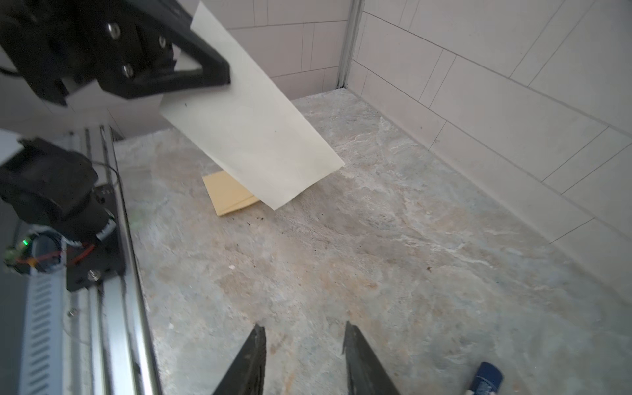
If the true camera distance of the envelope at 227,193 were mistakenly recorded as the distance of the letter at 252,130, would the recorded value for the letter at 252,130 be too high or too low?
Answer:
Too high.
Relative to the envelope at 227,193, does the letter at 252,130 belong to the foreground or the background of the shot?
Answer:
The foreground.
